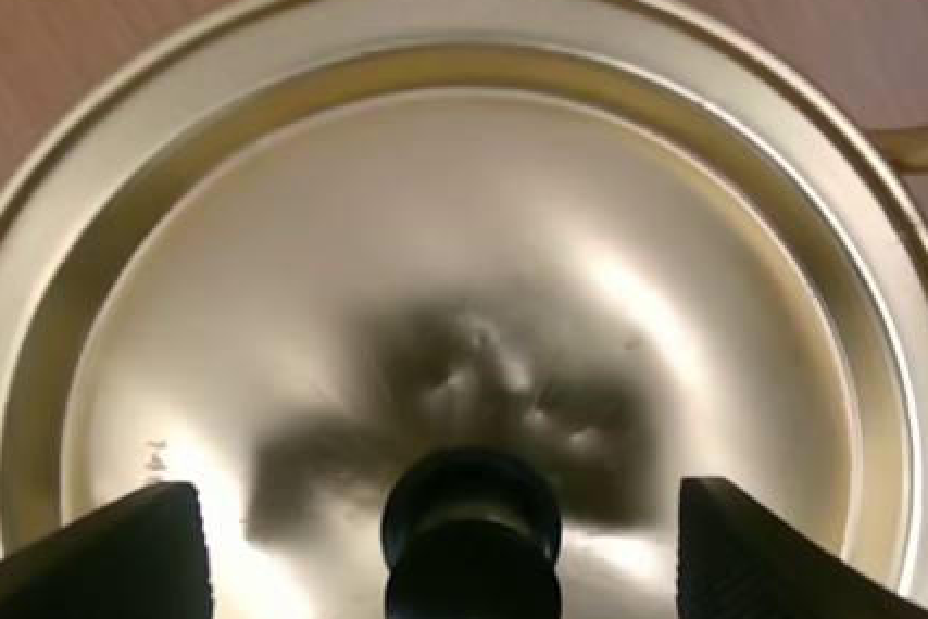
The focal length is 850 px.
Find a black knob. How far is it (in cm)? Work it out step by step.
Location: (470, 520)
Edge pixels: (392, 567), (553, 567)
Size in the image = 553 - 392 = 161 px
Actual size: about 2.1 cm
Depth = focal length * actual size / size in the image = 850 * 2.1 / 161 = 11.1 cm
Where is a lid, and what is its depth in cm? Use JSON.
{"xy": [409, 211], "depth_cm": 13.4}
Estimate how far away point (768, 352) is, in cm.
13.7
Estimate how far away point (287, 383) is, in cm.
13.5
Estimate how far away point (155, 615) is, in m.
0.104
